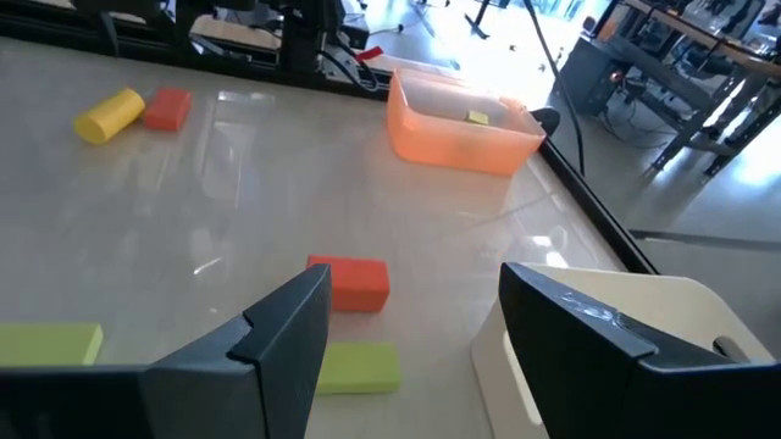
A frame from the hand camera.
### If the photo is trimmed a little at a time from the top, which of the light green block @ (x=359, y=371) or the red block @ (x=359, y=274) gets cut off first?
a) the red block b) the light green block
a)

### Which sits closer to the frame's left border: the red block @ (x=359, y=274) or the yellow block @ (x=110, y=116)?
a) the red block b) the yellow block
b)

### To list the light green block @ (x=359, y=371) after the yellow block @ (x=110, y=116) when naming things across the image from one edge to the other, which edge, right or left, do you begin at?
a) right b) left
b)

